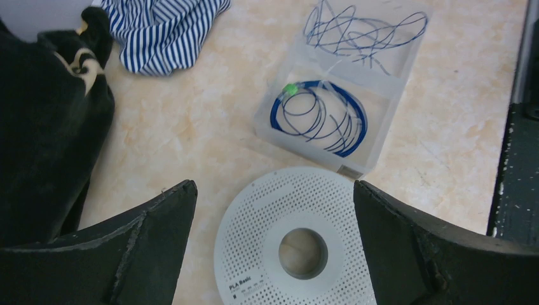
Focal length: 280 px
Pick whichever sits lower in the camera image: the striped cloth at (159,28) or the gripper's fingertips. In the camera image, the gripper's fingertips appear lower than the striped cloth at (159,28).
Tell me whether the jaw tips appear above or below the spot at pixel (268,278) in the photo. In the photo, the jaw tips are above the spot at pixel (268,278).
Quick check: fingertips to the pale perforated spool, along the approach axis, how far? Close to 9.3cm.
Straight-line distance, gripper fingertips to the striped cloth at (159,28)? approx 40.6cm
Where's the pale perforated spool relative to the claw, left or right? That's right.
